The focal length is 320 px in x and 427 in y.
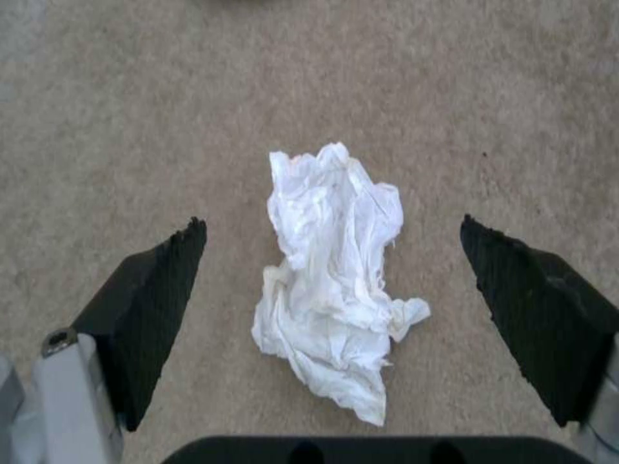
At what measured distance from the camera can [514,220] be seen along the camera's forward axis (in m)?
0.214

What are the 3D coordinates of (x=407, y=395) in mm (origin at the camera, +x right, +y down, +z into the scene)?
(57, 71, 182)

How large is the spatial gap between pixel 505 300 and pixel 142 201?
21.9cm

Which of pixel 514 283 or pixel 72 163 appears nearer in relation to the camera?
pixel 514 283

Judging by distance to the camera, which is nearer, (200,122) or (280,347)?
(280,347)

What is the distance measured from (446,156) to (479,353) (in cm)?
10.5

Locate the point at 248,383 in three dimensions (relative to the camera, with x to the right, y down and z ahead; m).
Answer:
(-0.036, 0.067, 0.186)

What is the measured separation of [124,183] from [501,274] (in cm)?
23.4

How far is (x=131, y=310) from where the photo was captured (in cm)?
7.7

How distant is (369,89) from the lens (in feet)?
0.811

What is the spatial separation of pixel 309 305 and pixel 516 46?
0.238 m

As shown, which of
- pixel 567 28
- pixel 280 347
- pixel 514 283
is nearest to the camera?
pixel 514 283

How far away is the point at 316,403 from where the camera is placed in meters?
0.182

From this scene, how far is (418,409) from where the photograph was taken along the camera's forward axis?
180 millimetres

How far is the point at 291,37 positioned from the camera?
26.3 cm

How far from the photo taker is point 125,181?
0.742 feet

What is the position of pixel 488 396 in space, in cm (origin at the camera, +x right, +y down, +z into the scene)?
(10.4, 7.2, 18.1)

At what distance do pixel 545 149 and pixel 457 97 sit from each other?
6.9 centimetres

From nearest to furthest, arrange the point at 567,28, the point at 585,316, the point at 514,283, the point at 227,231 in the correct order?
the point at 585,316 < the point at 514,283 < the point at 227,231 < the point at 567,28

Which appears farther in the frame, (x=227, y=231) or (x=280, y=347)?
(x=227, y=231)

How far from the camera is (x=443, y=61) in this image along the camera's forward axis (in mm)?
255

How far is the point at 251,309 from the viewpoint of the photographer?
7.81 inches

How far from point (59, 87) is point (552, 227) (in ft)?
1.237
